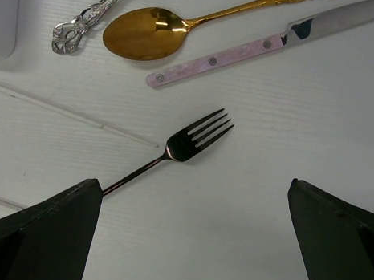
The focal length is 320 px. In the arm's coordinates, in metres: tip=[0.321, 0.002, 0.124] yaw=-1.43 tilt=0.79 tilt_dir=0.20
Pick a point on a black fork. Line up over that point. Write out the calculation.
Black fork: at (195, 142)
Spot straight below the gripper: (203, 156)
Gap right in the picture ≈ -0.006 m
Gap up in the picture ≈ 0.013 m
Picture right, in the arm's axes = (cos(yaw), sin(yaw)) = (cos(-1.43), sin(-1.43)) = (0.140, -0.990)
Picture up, in the arm's axes = (-sin(yaw), cos(yaw)) = (0.990, 0.140)
Move = gap right × picture right + gap up × picture up = -0.006 × (0.140, -0.990) + 0.013 × (0.990, 0.140) = (0.012, 0.008) m
Goal = tip + move = (0.321, 0.002) + (0.012, 0.008) = (0.333, 0.010) m
Distance to move = √(0.012² + 0.008²) = 0.014 m
Lined up already (within 0.02 m)? 0.014 < 0.02, so yes
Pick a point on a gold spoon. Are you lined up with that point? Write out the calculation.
Gold spoon: at (147, 31)
Spot straight below the gripper: (203, 156)
Gap right in the picture ≈ -0.042 m
Gap up in the picture ≈ 0.099 m
Picture right, in the arm's axes = (cos(yaw), sin(yaw)) = (cos(-1.43), sin(-1.43)) = (0.140, -0.990)
Picture up, in the arm's axes = (-sin(yaw), cos(yaw)) = (0.990, 0.140)
Move = gap right × picture right + gap up × picture up = -0.042 × (0.140, -0.990) + 0.099 × (0.990, 0.140) = (0.092, 0.055) m
Goal = tip + move = (0.321, 0.002) + (0.092, 0.055) = (0.413, 0.057) m
Distance to move = √(0.092² + 0.055²) = 0.107 m
Lined up (within 0.02 m)? 0.107 ≥ 0.02, so no
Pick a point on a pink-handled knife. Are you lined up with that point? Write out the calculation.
Pink-handled knife: at (283, 39)
Spot straight below the gripper: (203, 156)
Gap right in the picture ≈ 0.066 m
Gap up in the picture ≈ 0.096 m
Picture right, in the arm's axes = (cos(yaw), sin(yaw)) = (cos(-1.43), sin(-1.43)) = (0.140, -0.990)
Picture up, in the arm's axes = (-sin(yaw), cos(yaw)) = (0.990, 0.140)
Move = gap right × picture right + gap up × picture up = 0.066 × (0.140, -0.990) + 0.096 × (0.990, 0.140) = (0.104, -0.052) m
Goal = tip + move = (0.321, 0.002) + (0.104, -0.052) = (0.425, -0.050) m
Distance to move = √(0.104² + (-0.052)²) = 0.116 m
Lined up (within 0.02 m)? 0.116 ≥ 0.02, so no
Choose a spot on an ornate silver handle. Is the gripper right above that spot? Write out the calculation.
Ornate silver handle: at (90, 15)
Spot straight below the gripper: (203, 156)
Gap right in the picture ≈ -0.096 m
Gap up in the picture ≈ 0.121 m
Picture right, in the arm's axes = (cos(yaw), sin(yaw)) = (cos(-1.43), sin(-1.43)) = (0.140, -0.990)
Picture up, in the arm's axes = (-sin(yaw), cos(yaw)) = (0.990, 0.140)
Move = gap right × picture right + gap up × picture up = -0.096 × (0.140, -0.990) + 0.121 × (0.990, 0.140) = (0.106, 0.112) m
Goal = tip + move = (0.321, 0.002) + (0.106, 0.112) = (0.427, 0.114) m
Distance to move = √(0.106² + 0.112²) = 0.154 m
Lined up (within 0.02 m)? 0.154 ≥ 0.02, so no
